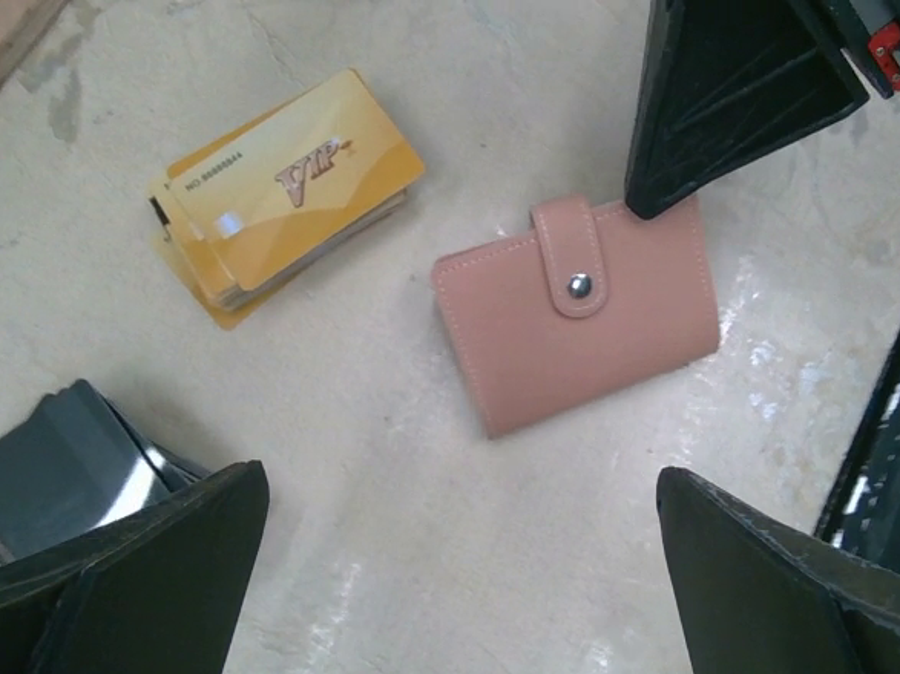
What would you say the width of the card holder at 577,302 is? The card holder at 577,302: about 10.5 cm.
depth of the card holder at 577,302 Estimated at 25.0 cm.
